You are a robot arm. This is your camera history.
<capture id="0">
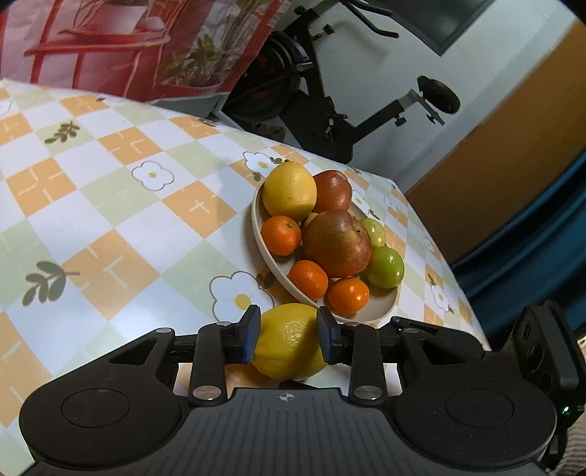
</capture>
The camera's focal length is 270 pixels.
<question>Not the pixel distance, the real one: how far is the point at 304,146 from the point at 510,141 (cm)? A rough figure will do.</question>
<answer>93</answer>
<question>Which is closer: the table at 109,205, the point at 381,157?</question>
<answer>table at 109,205</answer>
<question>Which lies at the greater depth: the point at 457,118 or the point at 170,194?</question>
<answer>point at 457,118</answer>
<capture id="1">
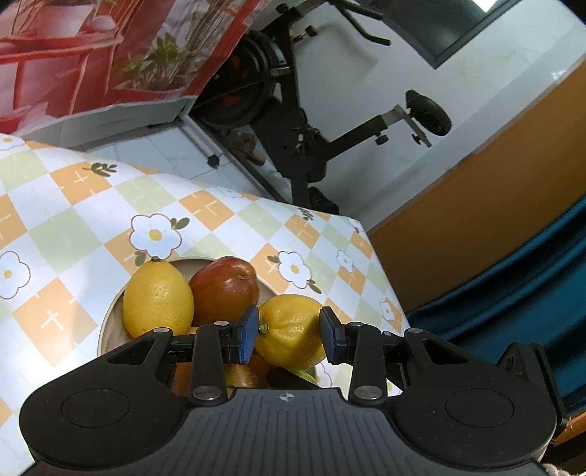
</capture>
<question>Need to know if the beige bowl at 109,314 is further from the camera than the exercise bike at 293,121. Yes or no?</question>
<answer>No.</answer>
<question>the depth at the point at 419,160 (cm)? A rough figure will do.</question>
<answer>116</answer>
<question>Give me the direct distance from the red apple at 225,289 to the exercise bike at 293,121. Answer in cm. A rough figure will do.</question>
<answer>93</answer>
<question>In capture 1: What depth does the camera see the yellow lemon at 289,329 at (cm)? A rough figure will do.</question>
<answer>15</answer>
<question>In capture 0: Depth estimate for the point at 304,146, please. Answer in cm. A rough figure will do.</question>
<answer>127</answer>
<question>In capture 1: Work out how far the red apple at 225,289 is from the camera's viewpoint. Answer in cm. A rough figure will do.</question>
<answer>21</answer>
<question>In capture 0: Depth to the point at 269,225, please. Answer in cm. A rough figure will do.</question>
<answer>25</answer>
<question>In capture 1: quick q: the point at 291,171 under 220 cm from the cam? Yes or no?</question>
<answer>Yes.</answer>
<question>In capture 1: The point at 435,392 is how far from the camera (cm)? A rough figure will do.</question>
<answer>6</answer>
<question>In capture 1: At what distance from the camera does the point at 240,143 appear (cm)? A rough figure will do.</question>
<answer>126</answer>
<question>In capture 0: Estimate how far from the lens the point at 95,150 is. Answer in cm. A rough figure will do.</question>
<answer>21</answer>
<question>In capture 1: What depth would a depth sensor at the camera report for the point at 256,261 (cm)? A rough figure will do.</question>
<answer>32</answer>
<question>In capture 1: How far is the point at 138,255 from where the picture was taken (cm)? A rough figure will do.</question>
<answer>23</answer>
